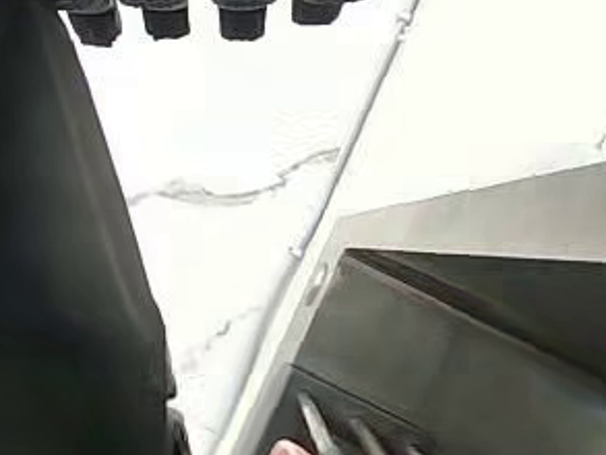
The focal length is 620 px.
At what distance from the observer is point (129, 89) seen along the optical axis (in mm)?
506

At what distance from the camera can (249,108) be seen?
1.695ft

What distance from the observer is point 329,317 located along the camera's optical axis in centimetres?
35.6

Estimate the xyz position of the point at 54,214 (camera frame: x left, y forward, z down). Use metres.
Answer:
(0.024, 0.058, -0.001)

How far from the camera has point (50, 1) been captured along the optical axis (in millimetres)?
58

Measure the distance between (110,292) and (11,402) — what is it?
0.046 ft

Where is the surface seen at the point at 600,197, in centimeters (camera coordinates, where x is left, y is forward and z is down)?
(-5.1, 11.8, -0.6)

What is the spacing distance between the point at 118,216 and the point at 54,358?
0.02m

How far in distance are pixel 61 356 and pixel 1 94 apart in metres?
0.03

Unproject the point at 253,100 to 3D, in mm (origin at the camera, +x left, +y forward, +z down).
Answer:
(42, 517, -107)

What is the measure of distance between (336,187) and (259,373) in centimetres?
15.9

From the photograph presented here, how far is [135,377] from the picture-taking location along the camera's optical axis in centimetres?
7.0

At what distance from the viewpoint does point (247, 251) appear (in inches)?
20.21

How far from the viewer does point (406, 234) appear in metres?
0.24

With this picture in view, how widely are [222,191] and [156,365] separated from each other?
0.44m

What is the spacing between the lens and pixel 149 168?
506 millimetres

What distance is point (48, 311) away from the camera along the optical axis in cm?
5.9

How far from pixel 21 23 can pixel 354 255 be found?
0.30m
